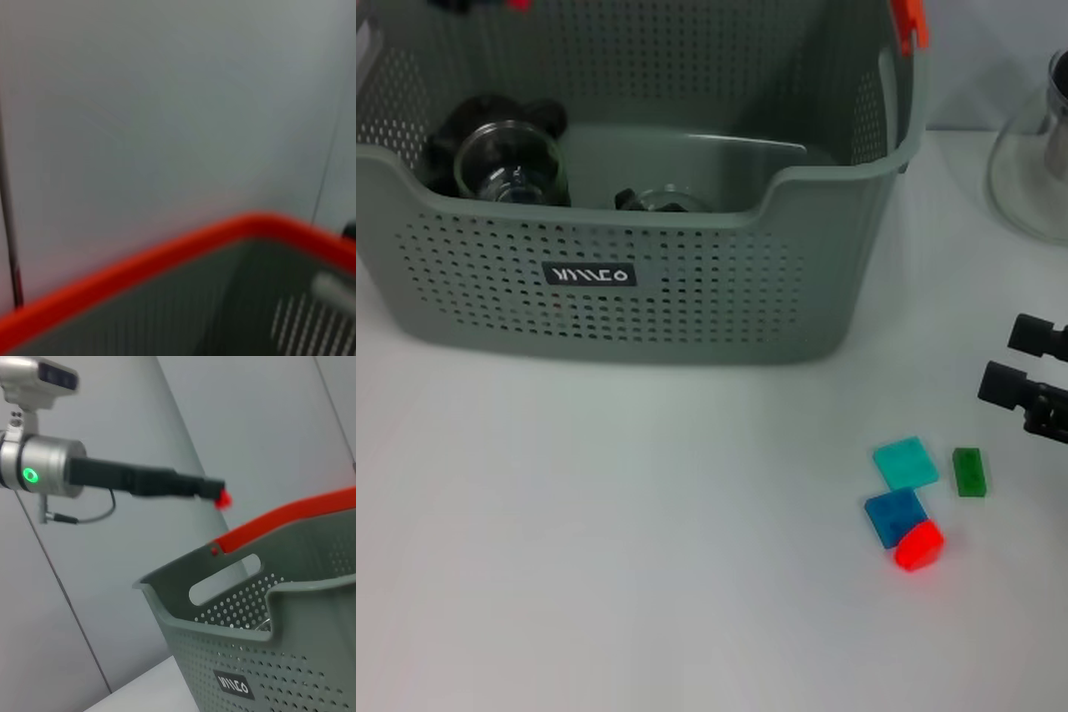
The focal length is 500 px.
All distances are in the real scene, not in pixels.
Operator: How far is it from pixel (72, 627) over to pixel (30, 618)?
Robot: Approx. 7.0 cm.
Operator: From where this photo was taken, how far away is pixel (276, 458)?
Robot: Approx. 71.5 cm.
Operator: What depth does the camera see pixel (22, 604) at?
Robot: Approx. 83.2 cm.
Operator: which is deeper pixel (306, 538) or pixel (30, 618)
Robot: Pixel (30, 618).
Operator: From where the camera stands, is pixel (329, 648) or pixel (72, 627) closer?
Robot: Pixel (329, 648).
